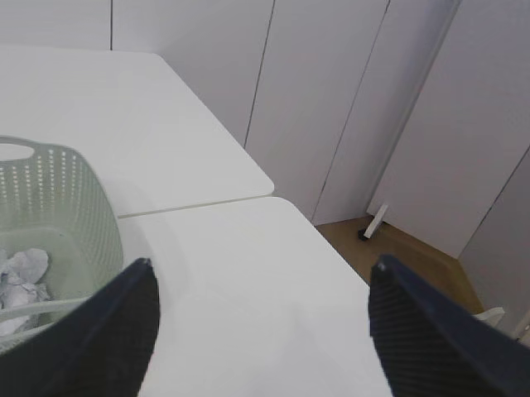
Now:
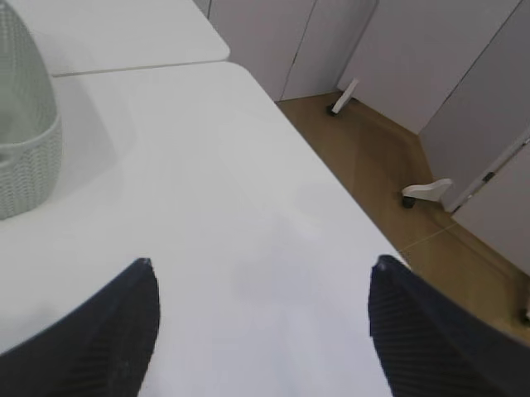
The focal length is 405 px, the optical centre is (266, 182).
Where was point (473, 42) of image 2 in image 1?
[501, 167]
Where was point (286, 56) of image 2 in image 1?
[315, 185]
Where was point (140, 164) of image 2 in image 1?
[193, 307]
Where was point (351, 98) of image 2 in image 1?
[382, 222]
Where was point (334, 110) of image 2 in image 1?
[367, 234]
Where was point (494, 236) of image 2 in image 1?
out of view
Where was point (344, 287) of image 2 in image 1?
out of view
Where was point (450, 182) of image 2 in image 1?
[503, 311]
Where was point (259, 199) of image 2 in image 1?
[321, 346]
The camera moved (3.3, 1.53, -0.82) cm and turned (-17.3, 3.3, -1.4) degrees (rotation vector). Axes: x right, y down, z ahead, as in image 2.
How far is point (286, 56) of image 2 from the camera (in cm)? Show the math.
Match in image 1: (315, 185)
Lens distortion: small
With the camera's turn undone = (315, 185) rotated by (17.3, -3.3, 1.4) degrees = (294, 60)
Shift in x = 294 - 286 = 8 px, too small to triangulate
Depth ~ 154.2 cm
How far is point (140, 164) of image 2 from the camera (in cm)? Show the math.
Match in image 1: (193, 307)
Lens distortion: small
With the camera's turn undone = (193, 307) rotated by (17.3, -3.3, 1.4) degrees = (171, 180)
Shift in x = 171 - 140 = 31 px
Pixels from centre = 171 - 266 = -95 px
Depth = (focal length * move right - pixels from centre * move ahead) / shift = (405 * 3.3 - (-95) * (-0.82)) / 31 = (1336.5 - 77.9) / 31 = 1258.6 / 31 = 40.6 cm
